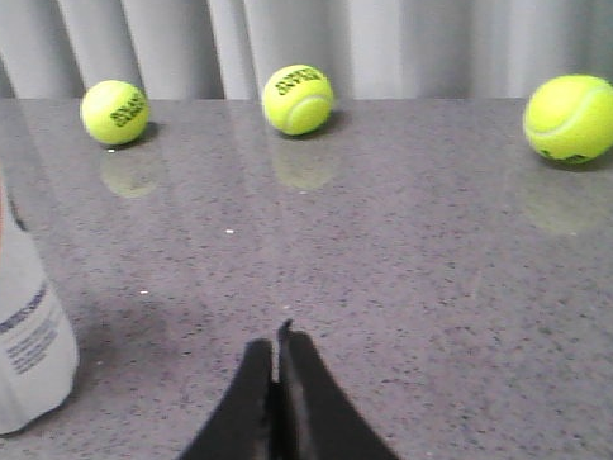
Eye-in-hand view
Q1. Of the two, point <122, 20> and point <208, 172>, which one is farther back?
A1. point <122, 20>

Q2. What is the depth value of point <334, 231> (inches)? Digits only.
A2. 18.2

Q3. Along the viewing direction, how far away is point <148, 41> (inches)? Digits only.
A3. 28.8

Q4. I want to know how far point <435, 31> is from the camera. Use inches. Digits only.
A4. 24.7

Q5. Along the viewing direction, how far away is point <302, 140> (inches)? Digits only.
A5. 23.8

